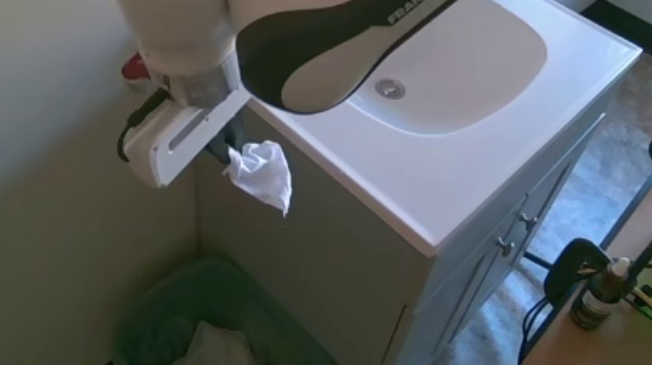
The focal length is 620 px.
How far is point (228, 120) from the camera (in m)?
0.663
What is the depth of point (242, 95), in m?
0.648
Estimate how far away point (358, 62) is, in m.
0.449
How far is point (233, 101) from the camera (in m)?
0.638
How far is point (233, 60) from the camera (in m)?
0.550
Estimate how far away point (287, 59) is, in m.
0.428
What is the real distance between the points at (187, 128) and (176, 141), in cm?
1.6
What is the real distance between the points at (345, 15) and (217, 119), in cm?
25.2
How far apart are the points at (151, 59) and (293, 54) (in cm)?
16.3
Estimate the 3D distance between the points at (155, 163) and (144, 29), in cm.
14.5
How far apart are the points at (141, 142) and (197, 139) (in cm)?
7.2
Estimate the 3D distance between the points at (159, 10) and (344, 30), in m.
0.145
